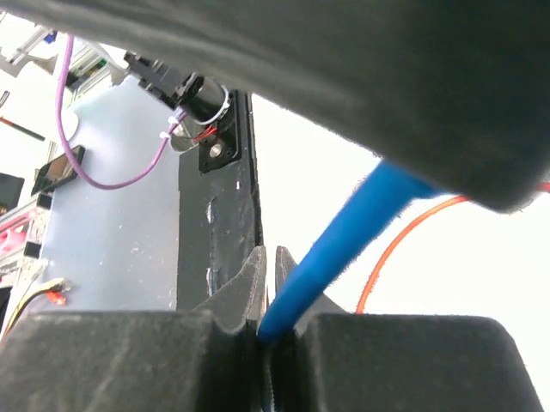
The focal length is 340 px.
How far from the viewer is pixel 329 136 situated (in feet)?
1.245

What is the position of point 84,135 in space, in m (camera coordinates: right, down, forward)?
(-0.417, -0.163, 0.732)

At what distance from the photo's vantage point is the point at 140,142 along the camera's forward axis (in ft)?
1.954

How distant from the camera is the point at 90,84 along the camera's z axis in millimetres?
814

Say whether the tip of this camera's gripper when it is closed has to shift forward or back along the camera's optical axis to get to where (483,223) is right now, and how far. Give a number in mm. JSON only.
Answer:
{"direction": "forward", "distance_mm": 120}

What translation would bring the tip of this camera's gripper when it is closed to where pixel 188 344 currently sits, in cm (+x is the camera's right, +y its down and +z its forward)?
(-0.7, -0.6, -11.7)

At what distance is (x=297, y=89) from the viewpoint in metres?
0.029

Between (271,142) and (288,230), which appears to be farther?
(271,142)

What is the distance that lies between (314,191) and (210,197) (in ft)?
0.503

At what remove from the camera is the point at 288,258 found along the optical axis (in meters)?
0.124

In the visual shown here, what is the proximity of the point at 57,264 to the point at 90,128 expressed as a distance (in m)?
0.304

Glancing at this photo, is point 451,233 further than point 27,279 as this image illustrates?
No

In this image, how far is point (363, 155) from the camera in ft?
1.143

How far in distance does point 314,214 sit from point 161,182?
276 mm

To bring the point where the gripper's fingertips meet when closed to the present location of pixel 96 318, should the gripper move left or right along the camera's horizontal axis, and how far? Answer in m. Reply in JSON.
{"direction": "left", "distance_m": 0.017}

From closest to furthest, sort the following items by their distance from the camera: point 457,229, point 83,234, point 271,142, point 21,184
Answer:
point 457,229 < point 271,142 < point 83,234 < point 21,184

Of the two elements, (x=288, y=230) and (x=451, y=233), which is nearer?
(x=451, y=233)

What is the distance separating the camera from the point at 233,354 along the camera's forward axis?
4.6 cm

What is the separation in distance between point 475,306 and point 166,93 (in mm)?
382

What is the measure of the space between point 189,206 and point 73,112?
1.786ft

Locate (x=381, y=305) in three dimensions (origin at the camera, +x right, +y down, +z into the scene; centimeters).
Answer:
(9.1, 8.3, 28.9)

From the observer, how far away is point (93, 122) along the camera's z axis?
2.398 ft

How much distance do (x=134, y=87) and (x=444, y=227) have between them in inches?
25.39

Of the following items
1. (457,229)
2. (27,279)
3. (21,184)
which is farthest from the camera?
(21,184)

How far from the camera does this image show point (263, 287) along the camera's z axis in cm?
9.7

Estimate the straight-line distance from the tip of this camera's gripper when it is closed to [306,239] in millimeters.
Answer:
204

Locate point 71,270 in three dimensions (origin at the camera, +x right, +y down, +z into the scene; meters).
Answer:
(-0.346, 0.104, 0.569)
